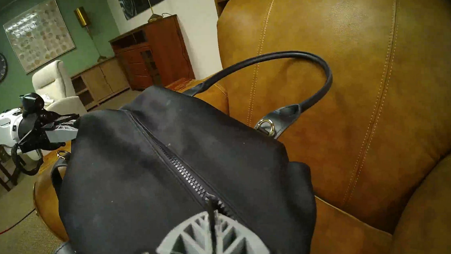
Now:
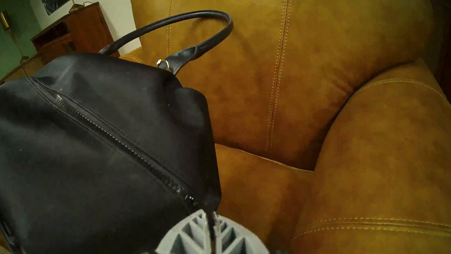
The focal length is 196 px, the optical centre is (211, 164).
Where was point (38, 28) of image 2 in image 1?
[116, 32]
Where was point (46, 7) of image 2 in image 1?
[125, 11]
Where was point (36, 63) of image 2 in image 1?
[113, 65]
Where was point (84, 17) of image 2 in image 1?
[162, 28]
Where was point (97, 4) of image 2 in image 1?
[175, 16]
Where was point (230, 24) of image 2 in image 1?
[330, 79]
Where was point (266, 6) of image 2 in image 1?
[367, 58]
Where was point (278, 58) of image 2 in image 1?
[373, 114]
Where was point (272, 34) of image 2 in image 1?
[370, 89]
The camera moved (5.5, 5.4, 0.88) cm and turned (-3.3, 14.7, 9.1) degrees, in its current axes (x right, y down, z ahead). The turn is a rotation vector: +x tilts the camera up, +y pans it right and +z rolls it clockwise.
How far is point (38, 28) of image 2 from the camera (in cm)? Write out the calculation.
Same point in image 1: (116, 32)
Lens distortion: too large to triangulate
Depth ≈ 277.3 cm
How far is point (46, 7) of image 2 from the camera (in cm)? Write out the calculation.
Same point in image 1: (125, 11)
Lens distortion: too large to triangulate
Depth ≈ 228.3 cm
